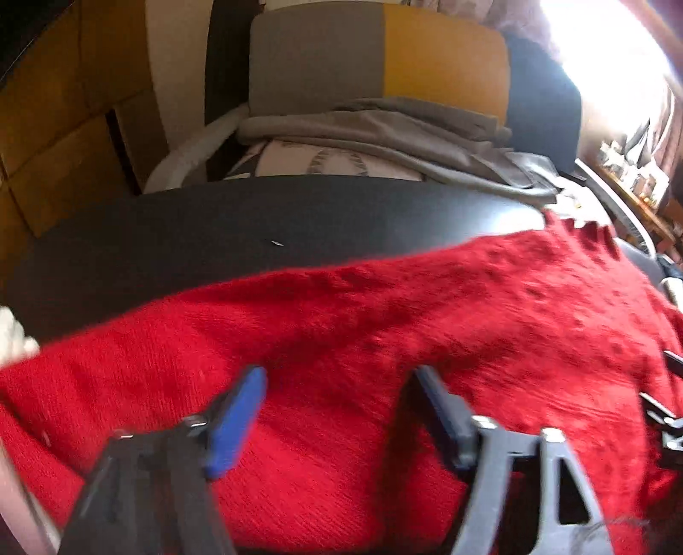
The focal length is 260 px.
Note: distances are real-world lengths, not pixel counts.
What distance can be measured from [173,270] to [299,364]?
0.142 m

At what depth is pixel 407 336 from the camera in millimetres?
122

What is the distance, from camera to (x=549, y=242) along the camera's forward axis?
159mm

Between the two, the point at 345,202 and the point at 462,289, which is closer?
the point at 462,289

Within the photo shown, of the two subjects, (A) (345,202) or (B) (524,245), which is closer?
(B) (524,245)

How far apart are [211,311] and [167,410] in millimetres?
60

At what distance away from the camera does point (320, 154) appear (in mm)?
488

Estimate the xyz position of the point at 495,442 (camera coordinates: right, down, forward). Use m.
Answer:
(0.048, 0.045, 0.060)

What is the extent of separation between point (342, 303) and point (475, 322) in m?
0.070

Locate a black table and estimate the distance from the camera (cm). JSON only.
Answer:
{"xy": [213, 230], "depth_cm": 21.4}

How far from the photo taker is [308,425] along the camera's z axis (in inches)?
4.19

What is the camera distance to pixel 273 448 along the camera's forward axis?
3.73 inches

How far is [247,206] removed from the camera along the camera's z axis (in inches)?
9.27

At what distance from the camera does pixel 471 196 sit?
0.255 m

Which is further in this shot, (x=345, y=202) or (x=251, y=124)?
(x=251, y=124)

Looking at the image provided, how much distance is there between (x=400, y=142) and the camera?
47.4 cm

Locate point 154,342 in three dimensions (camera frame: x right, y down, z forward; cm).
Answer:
(-9.7, 2.5, 11.4)

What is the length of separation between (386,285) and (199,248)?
0.520 feet
